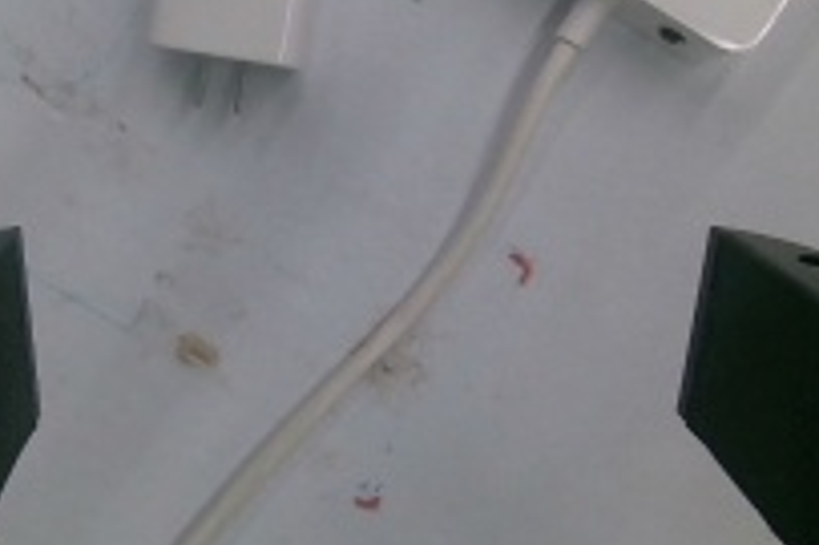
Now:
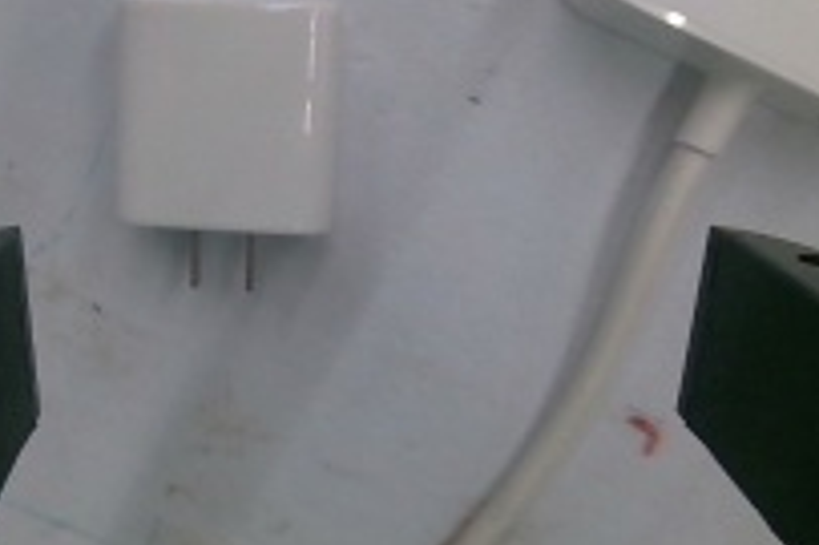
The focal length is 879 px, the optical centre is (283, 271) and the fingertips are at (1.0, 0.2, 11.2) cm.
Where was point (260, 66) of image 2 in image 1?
out of view
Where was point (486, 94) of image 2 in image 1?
out of view
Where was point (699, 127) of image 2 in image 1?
[571, 26]
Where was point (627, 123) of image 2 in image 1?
[525, 26]
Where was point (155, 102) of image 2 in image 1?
out of view
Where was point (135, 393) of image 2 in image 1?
[141, 196]
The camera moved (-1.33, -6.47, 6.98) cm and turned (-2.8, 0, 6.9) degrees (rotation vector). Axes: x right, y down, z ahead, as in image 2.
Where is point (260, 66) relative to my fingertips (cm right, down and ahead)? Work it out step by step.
Same point in image 1: out of view, so can't triangulate
Estimated depth ~ 17.8 cm
Right of the camera = (x - centre x) * depth / focal length = (260 - 283) * 17.8 / 879 = -0.5 cm
Down from the camera = (y - centre y) * depth / focal length = (66 - 271) * 17.8 / 879 = -4.2 cm
From the fingertips = (right, down, depth) - fingertips = (-0.5, -4.2, 17.8) - (1.0, 0.2, 11.2) = (-1.5, -4.4, 6.6) cm
Between the fingers? no
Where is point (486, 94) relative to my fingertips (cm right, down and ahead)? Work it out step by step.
Same point in image 1: out of view, so can't triangulate
Estimated depth ~ 20.3 cm
Right of the camera = (x - centre x) * depth / focal length = (486 - 283) * 20.3 / 879 = 4.7 cm
Down from the camera = (y - centre y) * depth / focal length = (94 - 271) * 20.3 / 879 = -4.1 cm
From the fingertips = (right, down, depth) - fingertips = (4.7, -4.1, 20.3) - (1.0, 0.2, 11.2) = (3.7, -4.3, 9.1) cm
Between the fingers? no
